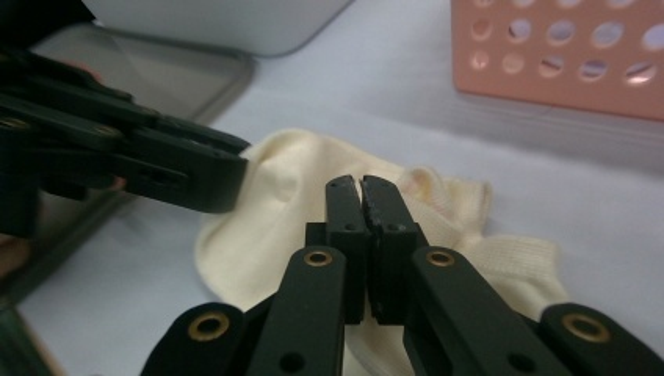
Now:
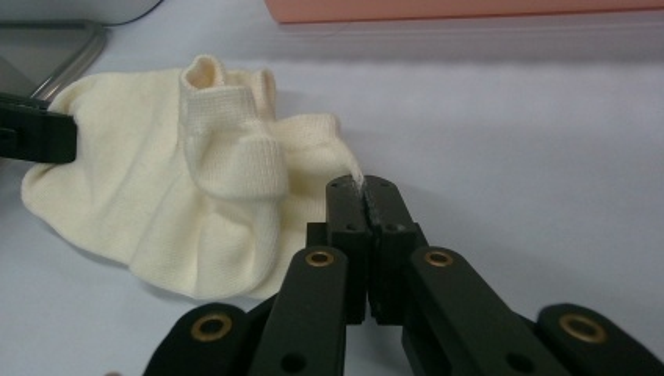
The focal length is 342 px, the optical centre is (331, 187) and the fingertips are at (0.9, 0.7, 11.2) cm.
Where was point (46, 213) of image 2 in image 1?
[204, 267]
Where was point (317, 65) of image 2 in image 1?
[518, 152]
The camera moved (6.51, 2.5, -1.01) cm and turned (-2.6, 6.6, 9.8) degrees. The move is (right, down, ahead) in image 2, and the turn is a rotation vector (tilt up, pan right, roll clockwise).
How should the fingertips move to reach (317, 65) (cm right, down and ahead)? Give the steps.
Same point in image 1: (518, 152)
Lens distortion: small
Without the rotation = (518, 152) rotated by (2.6, -6.6, -9.8) degrees = (462, 112)
Parallax in x = 462 - 317 = 145 px
Pixels from centre = 462 - 331 = 131 px
Depth = (focal length · move right - pixels from centre · move ahead) / parallax = (342 · 6.51 - 131 · (-1.01)) / 145 = (2226.42 - (-132.31)) / 145 = 2358.73 / 145 = 16.3 cm
Right of the camera = (x - centre x) · depth / focal length = (317 - 331) · 16.3 / 342 = -0.7 cm
Down from the camera = (y - centre y) · depth / focal length = (65 - 187) · 16.3 / 342 = -5.8 cm
Offset = (right, down, depth) - fingertips = (-0.7, -5.8, 16.3) - (0.9, 0.7, 11.2) = (-1.6, -6.5, 5.1) cm
Between the fingers? no
